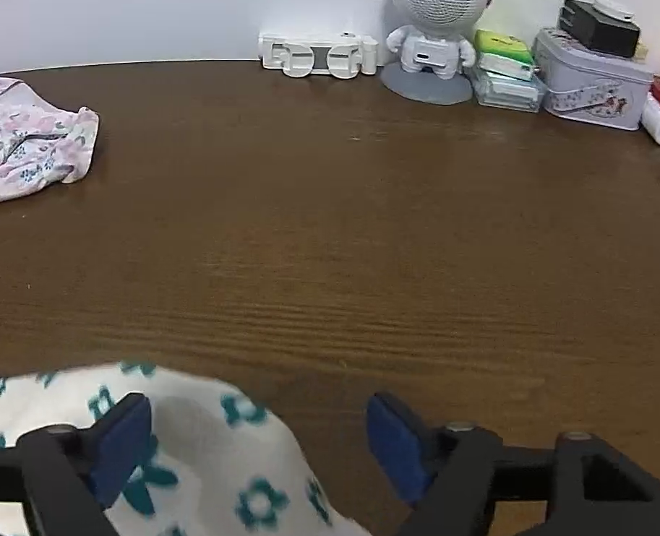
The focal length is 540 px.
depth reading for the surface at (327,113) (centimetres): 41.0
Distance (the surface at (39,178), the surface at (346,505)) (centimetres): 27.6
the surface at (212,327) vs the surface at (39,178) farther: surface at (39,178)
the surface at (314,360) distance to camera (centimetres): 24.4
